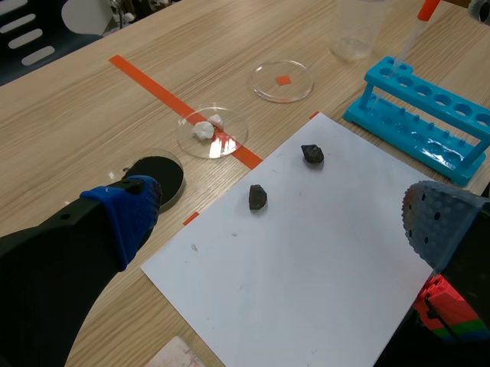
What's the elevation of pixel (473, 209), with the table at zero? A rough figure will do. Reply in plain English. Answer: Its height is 22 cm.
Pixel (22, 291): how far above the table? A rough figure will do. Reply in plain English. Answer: It's 23 cm up.
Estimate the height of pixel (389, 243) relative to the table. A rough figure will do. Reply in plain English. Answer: It's 0 cm up.
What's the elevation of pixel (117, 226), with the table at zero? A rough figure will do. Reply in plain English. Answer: It's 21 cm up.
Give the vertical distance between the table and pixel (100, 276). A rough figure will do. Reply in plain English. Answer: It's 20 cm up.
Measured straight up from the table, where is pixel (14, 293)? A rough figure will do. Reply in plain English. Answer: It's 23 cm up.
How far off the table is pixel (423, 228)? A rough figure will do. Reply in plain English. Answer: It's 20 cm up.
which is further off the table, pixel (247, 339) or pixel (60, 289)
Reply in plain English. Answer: It's pixel (60, 289).
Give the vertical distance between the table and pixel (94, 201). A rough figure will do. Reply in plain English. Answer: It's 22 cm up.
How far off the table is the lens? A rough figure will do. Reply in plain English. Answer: The camera is at 29 cm.
